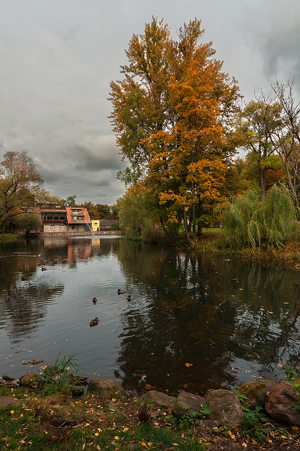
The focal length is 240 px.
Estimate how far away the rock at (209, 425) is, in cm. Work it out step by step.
Endpoints: (198, 423), (218, 424)
Physical span: about 27.3 cm
Span in pixels = sqrt((218 - 198)^2 + (424 - 423)^2) = 20 px
Depth = focal length * physical span / span in pixels = 240 * 27.3 / 20 = 327.6 cm
